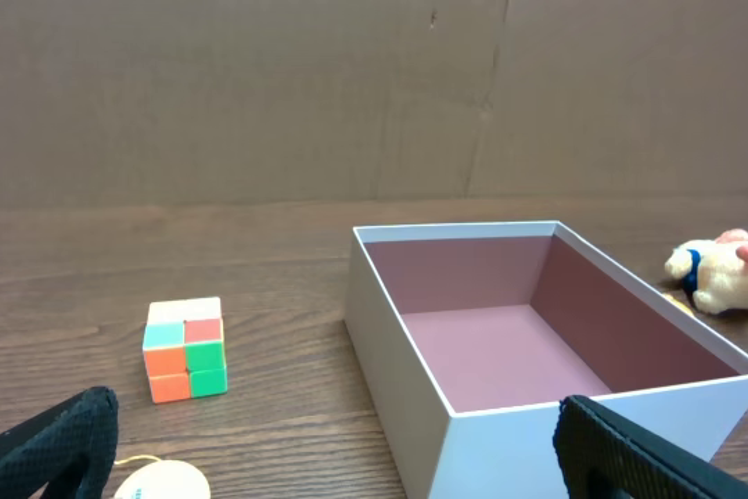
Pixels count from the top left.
Horizontally in the image, the cube @ (182,348) is, relative to the box @ (502,320), to the left.
the box @ (502,320) is the destination; in depth from the camera, the cube @ (182,348) goes farther
